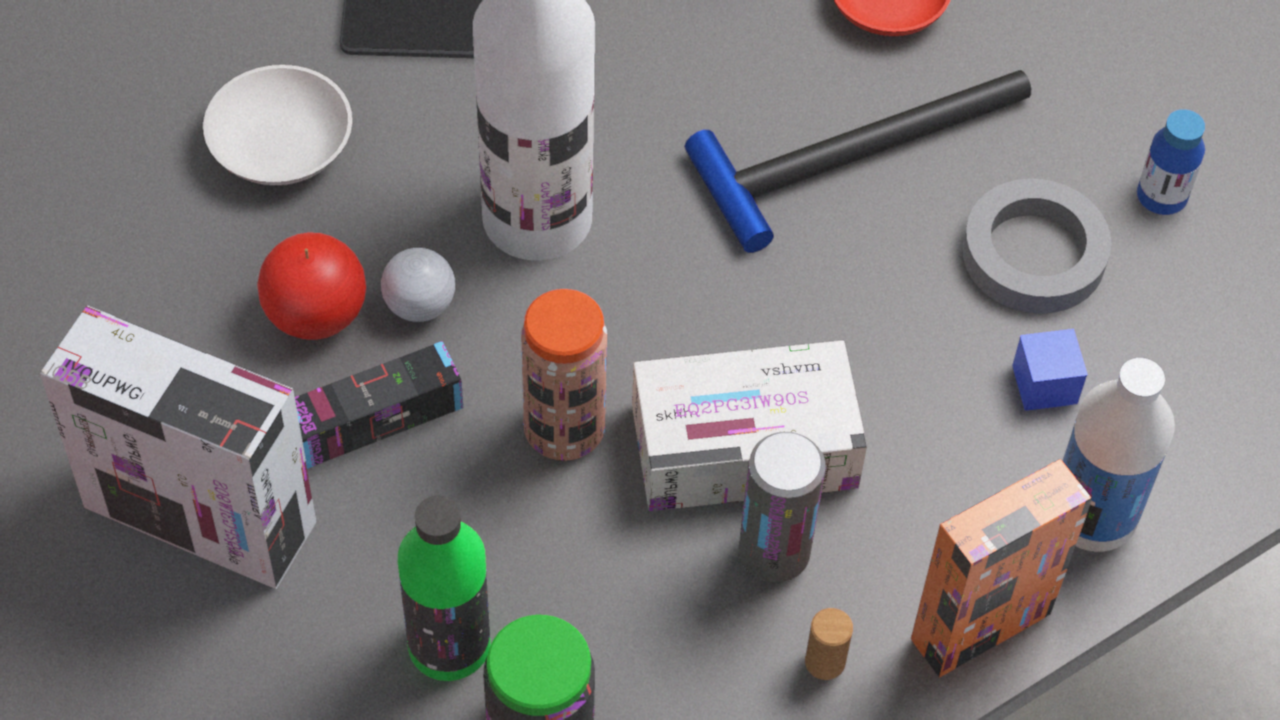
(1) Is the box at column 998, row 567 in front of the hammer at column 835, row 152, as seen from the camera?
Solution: yes
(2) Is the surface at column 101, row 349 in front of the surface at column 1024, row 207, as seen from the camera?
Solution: yes
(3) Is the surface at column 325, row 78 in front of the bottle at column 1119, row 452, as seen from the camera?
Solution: no
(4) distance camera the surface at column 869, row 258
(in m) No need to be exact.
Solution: roughly 2.0 m
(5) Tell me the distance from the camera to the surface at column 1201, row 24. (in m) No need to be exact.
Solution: roughly 2.1 m
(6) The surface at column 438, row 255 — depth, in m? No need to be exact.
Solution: roughly 1.9 m
